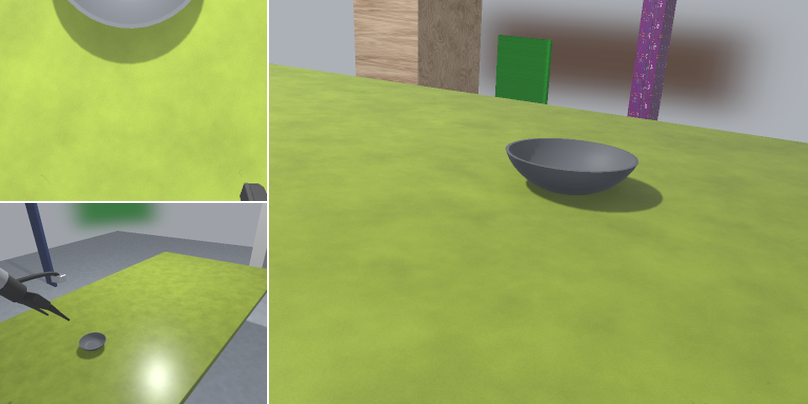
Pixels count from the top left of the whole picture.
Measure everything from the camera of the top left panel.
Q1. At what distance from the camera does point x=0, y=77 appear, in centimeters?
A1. Looks like 32.8 cm.

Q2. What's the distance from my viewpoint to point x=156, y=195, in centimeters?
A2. Close to 34.9 cm.

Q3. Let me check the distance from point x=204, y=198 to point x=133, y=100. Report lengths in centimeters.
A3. Straight line: 10.1 cm.

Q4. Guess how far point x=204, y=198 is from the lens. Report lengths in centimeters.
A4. About 35.2 cm.

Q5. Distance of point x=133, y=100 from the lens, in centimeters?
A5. Maybe 33.9 cm.

